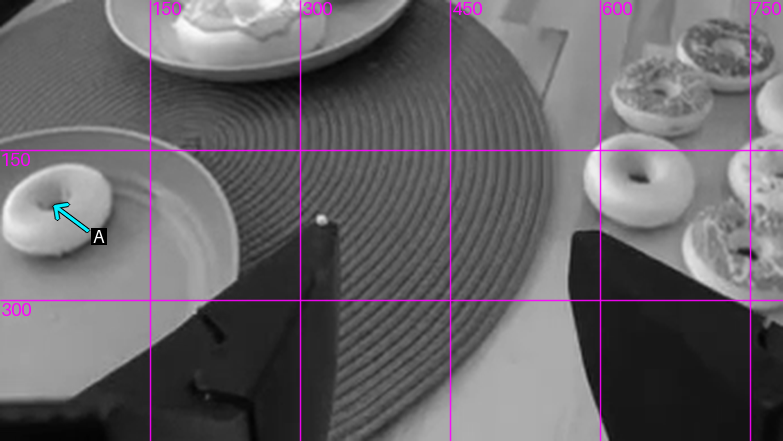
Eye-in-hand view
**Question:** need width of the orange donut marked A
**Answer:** 1.9 inches

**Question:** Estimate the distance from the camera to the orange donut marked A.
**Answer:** 13.5 inches

